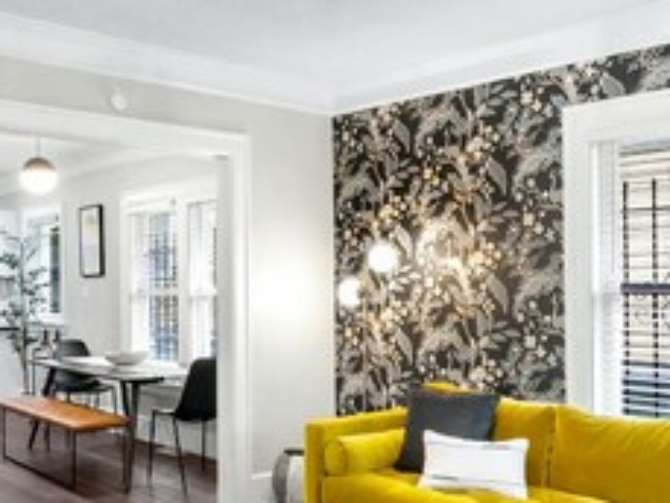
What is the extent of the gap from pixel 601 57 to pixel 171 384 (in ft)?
13.9

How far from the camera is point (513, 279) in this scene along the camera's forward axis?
15.1 ft

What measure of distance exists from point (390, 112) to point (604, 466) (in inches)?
101

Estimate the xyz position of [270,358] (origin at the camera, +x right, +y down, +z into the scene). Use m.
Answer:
(-0.41, 0.68, 5.21)

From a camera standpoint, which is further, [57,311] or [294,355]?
[57,311]

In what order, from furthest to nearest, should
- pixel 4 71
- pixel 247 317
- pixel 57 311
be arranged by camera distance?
1. pixel 57 311
2. pixel 247 317
3. pixel 4 71

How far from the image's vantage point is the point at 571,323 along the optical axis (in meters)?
4.29

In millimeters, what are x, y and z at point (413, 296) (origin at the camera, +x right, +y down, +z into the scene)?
(471, 289, 5132)

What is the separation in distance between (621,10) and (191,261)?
406 cm

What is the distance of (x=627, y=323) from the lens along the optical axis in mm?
4227

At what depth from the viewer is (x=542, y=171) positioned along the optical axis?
177 inches

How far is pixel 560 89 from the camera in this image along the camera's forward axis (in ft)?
14.5

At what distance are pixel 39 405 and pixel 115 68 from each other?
316cm

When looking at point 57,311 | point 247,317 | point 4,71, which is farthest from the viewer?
point 57,311

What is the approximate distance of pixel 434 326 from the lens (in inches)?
197

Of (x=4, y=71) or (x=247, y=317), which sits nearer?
(x=4, y=71)

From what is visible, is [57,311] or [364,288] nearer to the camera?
[364,288]

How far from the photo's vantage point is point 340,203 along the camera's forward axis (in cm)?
559

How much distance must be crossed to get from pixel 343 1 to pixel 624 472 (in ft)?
7.96

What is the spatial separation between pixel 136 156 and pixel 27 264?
2.55 metres

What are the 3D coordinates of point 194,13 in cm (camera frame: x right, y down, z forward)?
(-68, -112, 404)

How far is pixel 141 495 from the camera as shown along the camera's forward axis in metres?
5.37

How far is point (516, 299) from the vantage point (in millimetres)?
4568
